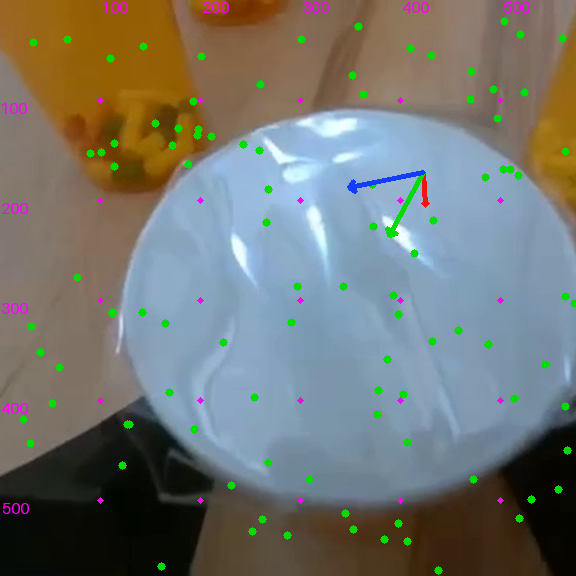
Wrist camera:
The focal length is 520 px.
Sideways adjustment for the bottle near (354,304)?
0.004 metres left
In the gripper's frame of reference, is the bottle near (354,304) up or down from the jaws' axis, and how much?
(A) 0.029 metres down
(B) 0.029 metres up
B
